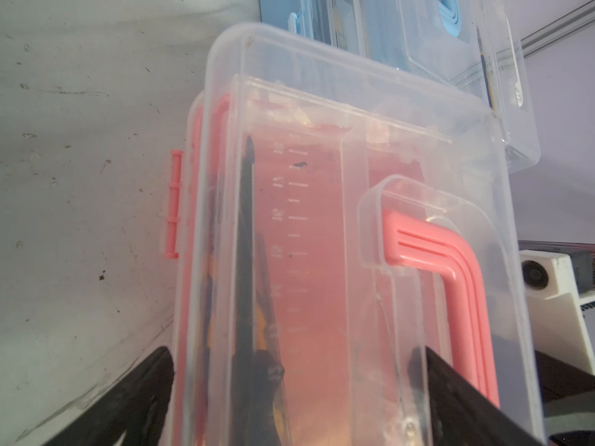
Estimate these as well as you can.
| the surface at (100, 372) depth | 0.140 m |
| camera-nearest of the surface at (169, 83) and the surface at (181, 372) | The surface at (181, 372) |
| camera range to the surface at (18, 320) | 0.125 m |
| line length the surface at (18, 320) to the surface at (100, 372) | 0.047 m |
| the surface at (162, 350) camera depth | 0.091 m |
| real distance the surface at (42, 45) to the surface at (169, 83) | 0.066 m |
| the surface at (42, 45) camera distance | 0.141 m |
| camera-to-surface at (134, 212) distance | 0.158 m |
